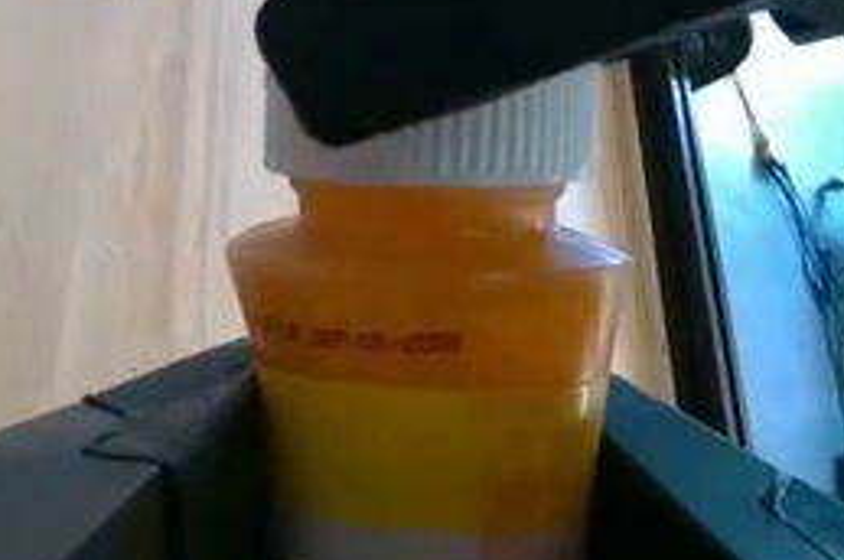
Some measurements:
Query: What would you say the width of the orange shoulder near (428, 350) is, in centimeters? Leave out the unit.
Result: 1.5
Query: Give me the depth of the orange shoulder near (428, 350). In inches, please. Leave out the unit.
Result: 3.1
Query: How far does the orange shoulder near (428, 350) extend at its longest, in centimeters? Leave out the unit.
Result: 3.2
